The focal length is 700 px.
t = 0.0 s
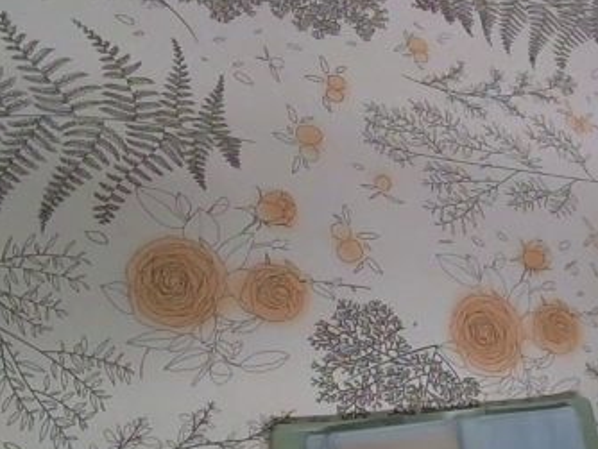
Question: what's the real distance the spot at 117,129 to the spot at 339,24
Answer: Approx. 13.6 centimetres.

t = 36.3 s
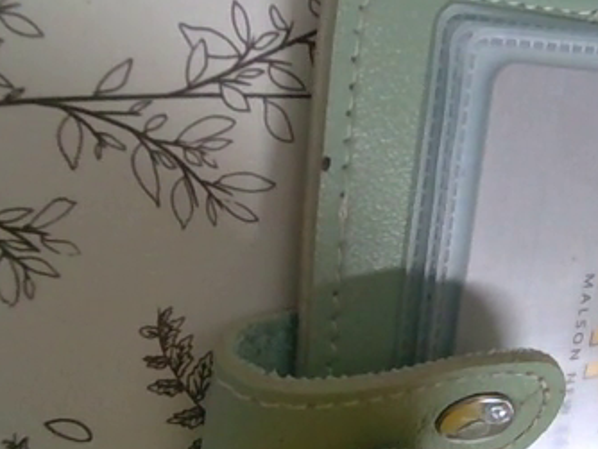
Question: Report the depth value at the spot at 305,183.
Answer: Approx. 8.2 centimetres.

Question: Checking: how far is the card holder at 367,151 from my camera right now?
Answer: Approx. 7.9 centimetres.

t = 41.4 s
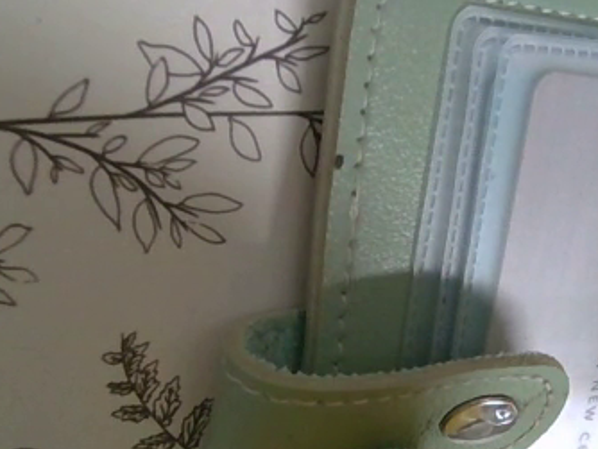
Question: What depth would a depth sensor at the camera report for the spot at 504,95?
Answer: Approx. 8.1 centimetres.

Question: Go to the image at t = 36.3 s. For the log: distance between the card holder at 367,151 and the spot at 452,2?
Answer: Approx. 1.9 centimetres.

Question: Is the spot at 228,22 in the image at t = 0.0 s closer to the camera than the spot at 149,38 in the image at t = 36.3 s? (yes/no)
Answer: No.

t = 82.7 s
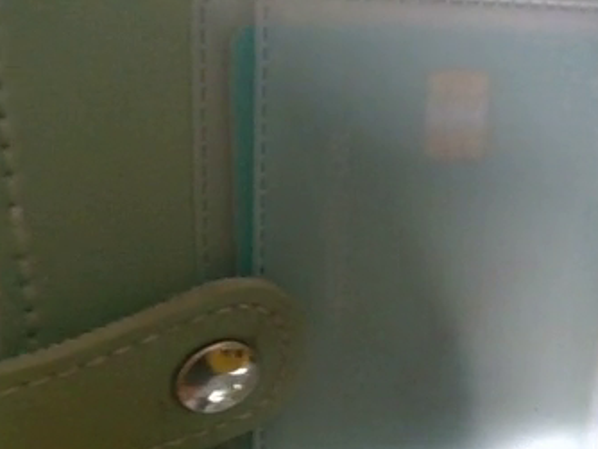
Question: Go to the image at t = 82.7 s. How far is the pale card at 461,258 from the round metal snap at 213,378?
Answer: Approx. 3.8 centimetres.

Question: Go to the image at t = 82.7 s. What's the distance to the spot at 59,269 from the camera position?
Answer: Approx. 8.2 centimetres.

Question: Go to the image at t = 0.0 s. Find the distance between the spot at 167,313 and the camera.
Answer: Approx. 28.7 centimetres.

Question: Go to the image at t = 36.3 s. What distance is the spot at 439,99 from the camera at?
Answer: Approx. 8.0 centimetres.

